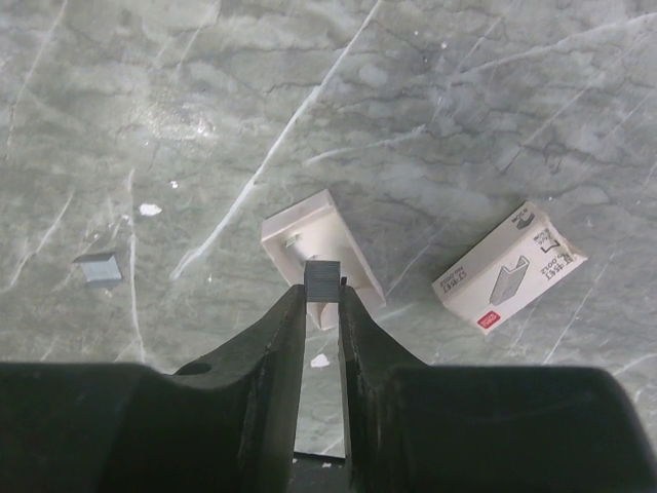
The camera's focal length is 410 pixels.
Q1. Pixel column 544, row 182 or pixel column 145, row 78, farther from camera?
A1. Pixel column 544, row 182

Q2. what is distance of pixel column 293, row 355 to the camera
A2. About 10.1 cm

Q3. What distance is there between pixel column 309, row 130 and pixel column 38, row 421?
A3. About 12.8 cm

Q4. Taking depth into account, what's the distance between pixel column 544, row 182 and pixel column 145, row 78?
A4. About 15.3 cm

